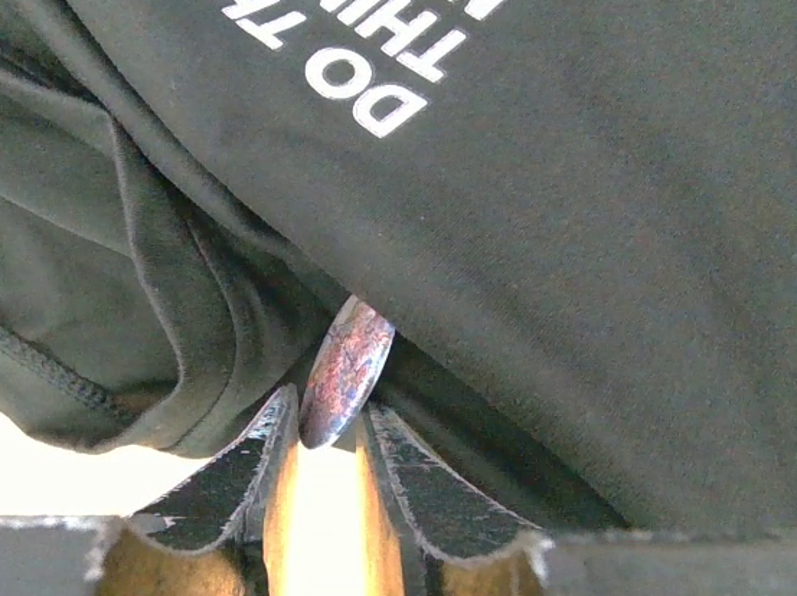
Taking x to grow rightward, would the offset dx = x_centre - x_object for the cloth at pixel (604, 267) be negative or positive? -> Negative.
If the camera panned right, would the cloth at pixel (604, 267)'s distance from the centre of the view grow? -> No.
